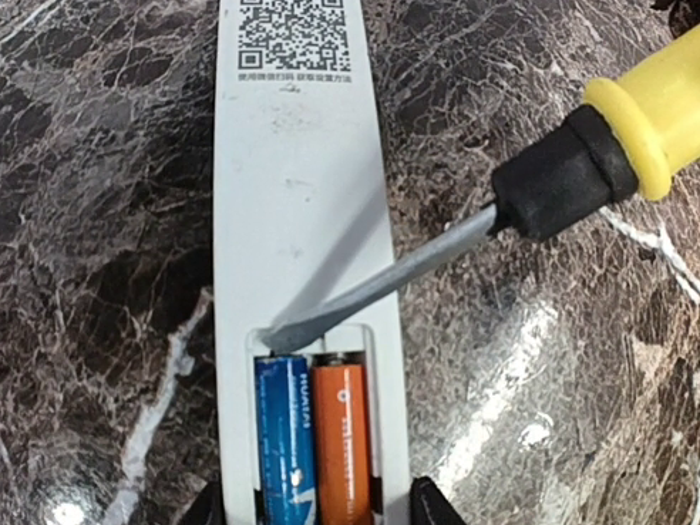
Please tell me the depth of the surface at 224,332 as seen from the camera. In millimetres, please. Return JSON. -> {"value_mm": 86}
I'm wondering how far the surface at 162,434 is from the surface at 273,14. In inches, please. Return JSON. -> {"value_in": 3.9}
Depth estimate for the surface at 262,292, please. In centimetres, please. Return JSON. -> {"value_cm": 8.9}
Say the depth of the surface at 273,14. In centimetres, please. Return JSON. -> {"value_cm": 10.3}
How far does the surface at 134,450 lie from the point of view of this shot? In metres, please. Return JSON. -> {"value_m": 0.095}
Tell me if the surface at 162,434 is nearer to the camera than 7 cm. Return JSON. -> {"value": false}
